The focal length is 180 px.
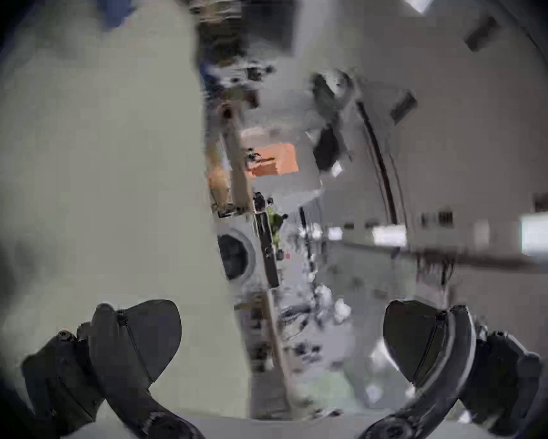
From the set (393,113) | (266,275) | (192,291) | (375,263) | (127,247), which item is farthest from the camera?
(375,263)

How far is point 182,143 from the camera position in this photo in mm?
543

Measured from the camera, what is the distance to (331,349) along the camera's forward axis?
206.36 inches

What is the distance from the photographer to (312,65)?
12.909ft

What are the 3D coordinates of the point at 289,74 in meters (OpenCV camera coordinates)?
(0.398, -4.221, 4.225)

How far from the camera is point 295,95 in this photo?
519.2cm

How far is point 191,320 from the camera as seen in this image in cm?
40.6

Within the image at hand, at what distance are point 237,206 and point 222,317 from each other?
39.01 inches

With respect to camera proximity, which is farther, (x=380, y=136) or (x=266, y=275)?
(x=380, y=136)

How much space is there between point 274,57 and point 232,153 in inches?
170.95

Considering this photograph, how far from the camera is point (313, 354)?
3.394m

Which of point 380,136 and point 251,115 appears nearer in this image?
point 380,136

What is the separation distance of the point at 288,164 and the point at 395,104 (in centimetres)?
427.7

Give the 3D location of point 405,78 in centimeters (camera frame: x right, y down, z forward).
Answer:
(326.0, -350.1, 281.0)

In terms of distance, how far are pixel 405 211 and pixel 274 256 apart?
486.7 centimetres

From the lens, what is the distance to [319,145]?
583.2 centimetres

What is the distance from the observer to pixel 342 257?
875.6cm

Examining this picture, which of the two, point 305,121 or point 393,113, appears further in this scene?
point 305,121

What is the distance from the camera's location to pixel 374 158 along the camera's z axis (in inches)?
227.21

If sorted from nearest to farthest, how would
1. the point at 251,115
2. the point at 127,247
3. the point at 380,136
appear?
the point at 127,247 < the point at 380,136 < the point at 251,115

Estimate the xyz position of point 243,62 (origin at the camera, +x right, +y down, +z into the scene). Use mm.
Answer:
(-653, -3086, 2707)

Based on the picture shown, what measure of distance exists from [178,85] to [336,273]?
9401 mm

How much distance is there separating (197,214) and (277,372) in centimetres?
150.9
